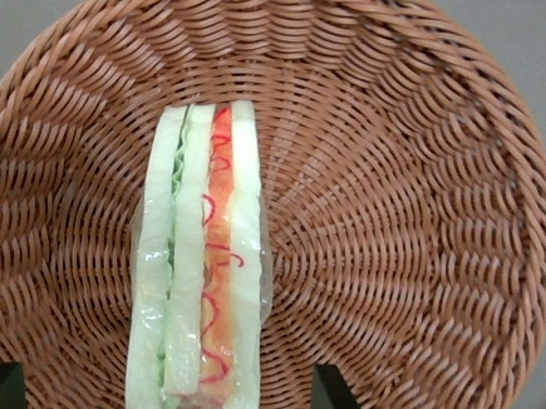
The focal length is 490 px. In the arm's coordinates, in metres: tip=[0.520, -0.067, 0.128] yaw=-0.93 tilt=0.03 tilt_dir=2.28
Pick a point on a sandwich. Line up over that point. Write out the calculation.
Sandwich: at (195, 286)
Where the gripper would land: (173, 367)
Offset right in the image ≈ 0.007 m
Offset up in the image ≈ 0.023 m
Image right, in the arm's axes = (cos(yaw), sin(yaw)) = (cos(-0.93), sin(-0.93)) = (0.598, -0.802)
Image up, in the arm's axes = (-sin(yaw), cos(yaw)) = (0.802, 0.598)
Move = offset right × image right + offset up × image up = 0.007 × (0.598, -0.802) + 0.023 × (0.802, 0.598) = (0.023, 0.008) m
New position = tip + move = (0.520, -0.067) + (0.023, 0.008) = (0.543, -0.059) m
Distance to move = √(0.023² + 0.008²) = 0.024 m
Lined up before the move (within 0.02 m)? 0.024 ≥ 0.02, so no
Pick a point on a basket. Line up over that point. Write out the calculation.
Basket: at (406, 223)
Where the gripper would land: (173, 367)
Offset right in the image ≈ 0.119 m
Offset up in the image ≈ 0.029 m
Image right, in the arm's axes = (cos(yaw), sin(yaw)) = (cos(-0.93), sin(-0.93)) = (0.598, -0.802)
Image up, in the arm's axes = (-sin(yaw), cos(yaw)) = (0.802, 0.598)
Move = offset right × image right + offset up × image up = 0.119 × (0.598, -0.802) + 0.029 × (0.802, 0.598) = (0.094, -0.078) m
New position = tip + move = (0.520, -0.067) + (0.094, -0.078) = (0.614, -0.145) m
Distance to move = √(0.094² + (-0.078)²) = 0.122 m
Lined up before the move (within 0.02 m)? 0.122 ≥ 0.02, so no
